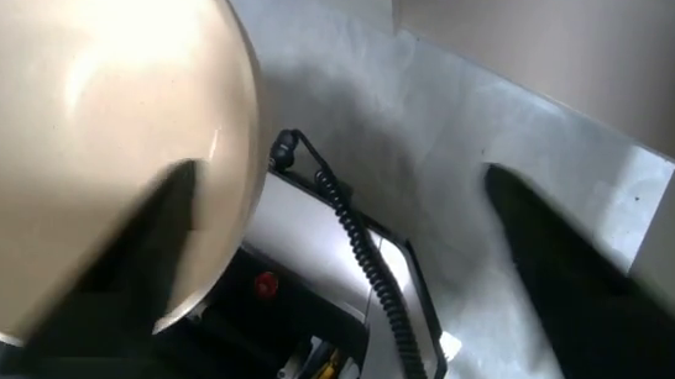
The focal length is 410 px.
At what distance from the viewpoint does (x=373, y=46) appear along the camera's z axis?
2.104 feet

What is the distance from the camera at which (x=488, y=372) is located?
0.663 m

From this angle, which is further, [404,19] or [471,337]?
[471,337]

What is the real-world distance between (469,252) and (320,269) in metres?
0.295

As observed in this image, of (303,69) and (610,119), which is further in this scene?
(303,69)

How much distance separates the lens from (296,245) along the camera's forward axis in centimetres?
45.1

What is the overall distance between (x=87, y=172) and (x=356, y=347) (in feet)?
1.200

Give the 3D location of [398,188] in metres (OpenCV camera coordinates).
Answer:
(0.096, -0.002, 0.657)

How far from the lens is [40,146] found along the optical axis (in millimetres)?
159

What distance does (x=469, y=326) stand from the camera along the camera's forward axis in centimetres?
65.9

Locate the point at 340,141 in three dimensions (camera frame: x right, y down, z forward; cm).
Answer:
(0.4, -7.8, 66.5)

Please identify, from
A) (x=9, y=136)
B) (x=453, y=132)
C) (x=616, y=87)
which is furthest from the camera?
(x=453, y=132)

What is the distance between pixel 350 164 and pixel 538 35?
0.313 metres

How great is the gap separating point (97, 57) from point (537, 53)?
1.558ft

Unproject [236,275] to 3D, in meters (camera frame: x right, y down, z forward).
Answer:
(-0.117, 0.101, 0.470)

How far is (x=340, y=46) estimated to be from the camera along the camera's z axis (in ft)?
2.131

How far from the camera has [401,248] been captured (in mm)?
439

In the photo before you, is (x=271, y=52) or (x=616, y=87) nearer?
(x=616, y=87)

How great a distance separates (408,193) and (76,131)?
539 mm

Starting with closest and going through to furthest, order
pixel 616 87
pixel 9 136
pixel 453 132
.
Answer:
1. pixel 9 136
2. pixel 616 87
3. pixel 453 132

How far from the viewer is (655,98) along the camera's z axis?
0.475 m

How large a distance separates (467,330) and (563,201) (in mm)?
244

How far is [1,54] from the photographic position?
0.150 meters
